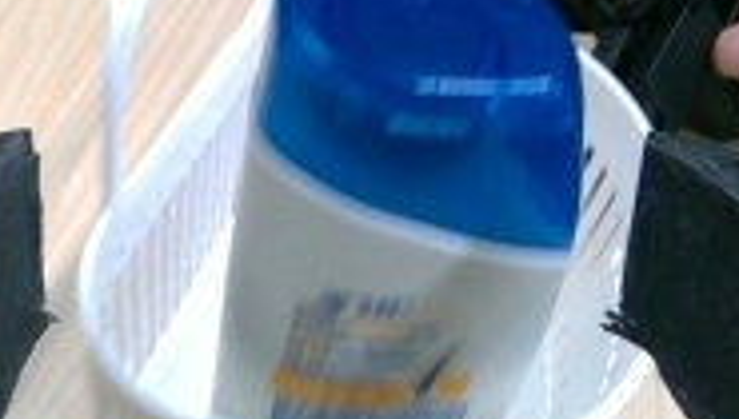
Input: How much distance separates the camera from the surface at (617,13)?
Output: Around 319 millimeters.
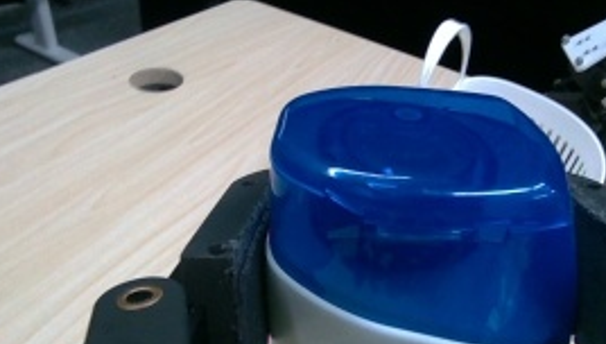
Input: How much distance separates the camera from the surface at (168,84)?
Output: Around 501 millimeters.
